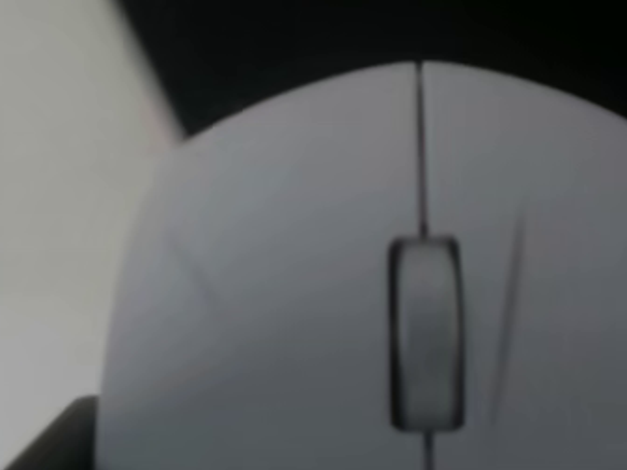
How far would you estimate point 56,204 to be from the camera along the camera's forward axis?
0.622 ft

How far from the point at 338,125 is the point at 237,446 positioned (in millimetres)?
29

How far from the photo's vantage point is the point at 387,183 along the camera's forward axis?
0.10m

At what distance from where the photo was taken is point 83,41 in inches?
7.33

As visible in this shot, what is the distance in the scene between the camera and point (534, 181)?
0.10 meters

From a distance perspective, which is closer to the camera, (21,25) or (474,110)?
(474,110)

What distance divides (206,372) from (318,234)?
0.01 metres

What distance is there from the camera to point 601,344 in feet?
0.31

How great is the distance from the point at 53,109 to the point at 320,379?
0.11 meters

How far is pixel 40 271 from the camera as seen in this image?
0.19m

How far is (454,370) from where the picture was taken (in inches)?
3.70

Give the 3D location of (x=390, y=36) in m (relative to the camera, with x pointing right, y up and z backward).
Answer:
(0.013, 0.032, -0.183)

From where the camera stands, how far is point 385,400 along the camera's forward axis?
95 millimetres

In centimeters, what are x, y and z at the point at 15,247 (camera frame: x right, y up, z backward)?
(-4.9, -0.2, -19.0)

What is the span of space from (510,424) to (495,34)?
10.3cm

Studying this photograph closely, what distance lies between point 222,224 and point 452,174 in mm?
21

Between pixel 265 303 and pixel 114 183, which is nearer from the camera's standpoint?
pixel 265 303

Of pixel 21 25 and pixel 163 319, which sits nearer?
pixel 163 319

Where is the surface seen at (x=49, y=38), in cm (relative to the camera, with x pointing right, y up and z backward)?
(-4.3, 3.2, -18.6)

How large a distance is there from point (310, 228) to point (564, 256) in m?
0.02

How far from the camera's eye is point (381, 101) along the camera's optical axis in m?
0.10
